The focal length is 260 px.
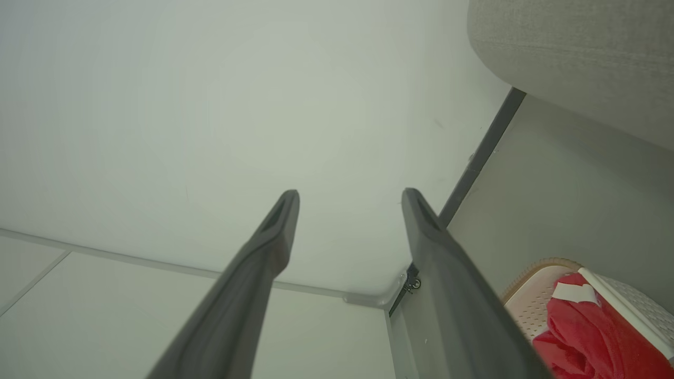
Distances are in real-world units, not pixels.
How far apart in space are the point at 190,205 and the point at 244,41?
541mm

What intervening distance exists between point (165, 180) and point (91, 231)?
419 mm

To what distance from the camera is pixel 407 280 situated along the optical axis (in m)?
1.042

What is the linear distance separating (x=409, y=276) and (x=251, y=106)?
2.742 ft

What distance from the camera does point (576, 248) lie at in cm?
50.0

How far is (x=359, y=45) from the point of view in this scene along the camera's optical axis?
619 millimetres

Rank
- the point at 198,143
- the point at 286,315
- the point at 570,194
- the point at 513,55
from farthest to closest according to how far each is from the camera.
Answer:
1. the point at 286,315
2. the point at 198,143
3. the point at 570,194
4. the point at 513,55

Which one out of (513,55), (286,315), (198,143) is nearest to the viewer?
(513,55)

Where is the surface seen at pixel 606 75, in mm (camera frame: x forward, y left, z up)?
(196, -216, 105)

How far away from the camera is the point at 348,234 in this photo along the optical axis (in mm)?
957

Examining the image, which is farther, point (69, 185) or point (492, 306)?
point (69, 185)

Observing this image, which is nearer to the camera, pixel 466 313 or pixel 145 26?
pixel 466 313

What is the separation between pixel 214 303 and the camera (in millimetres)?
65

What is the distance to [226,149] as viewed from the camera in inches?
29.73

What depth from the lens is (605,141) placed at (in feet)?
1.571

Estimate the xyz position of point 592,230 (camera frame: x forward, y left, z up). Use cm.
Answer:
(47.8, -48.9, -4.6)

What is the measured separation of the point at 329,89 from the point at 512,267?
65.1cm

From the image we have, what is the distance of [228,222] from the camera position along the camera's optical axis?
915 millimetres

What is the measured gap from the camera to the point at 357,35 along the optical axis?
1.991 ft

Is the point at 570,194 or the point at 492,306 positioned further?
the point at 570,194

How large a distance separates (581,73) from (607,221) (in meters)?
0.392

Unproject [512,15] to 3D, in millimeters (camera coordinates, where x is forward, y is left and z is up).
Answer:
(272, -190, 208)

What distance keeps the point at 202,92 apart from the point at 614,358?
898 millimetres
